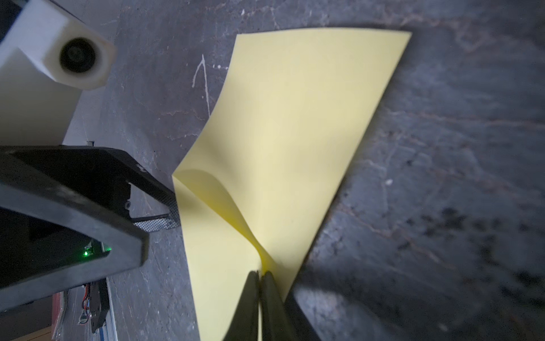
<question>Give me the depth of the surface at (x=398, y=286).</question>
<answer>0.063 m</answer>
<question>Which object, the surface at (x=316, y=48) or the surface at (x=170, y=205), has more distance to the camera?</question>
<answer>the surface at (x=170, y=205)</answer>
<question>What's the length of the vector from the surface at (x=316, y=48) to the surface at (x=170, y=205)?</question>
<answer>0.128 m</answer>
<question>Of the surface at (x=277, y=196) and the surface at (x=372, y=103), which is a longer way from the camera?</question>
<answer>the surface at (x=277, y=196)</answer>
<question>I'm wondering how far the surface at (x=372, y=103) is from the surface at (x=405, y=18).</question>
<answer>0.028 m</answer>
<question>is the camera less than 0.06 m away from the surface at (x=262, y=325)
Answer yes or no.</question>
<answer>no</answer>
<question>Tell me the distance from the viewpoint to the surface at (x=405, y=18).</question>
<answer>0.066 m</answer>
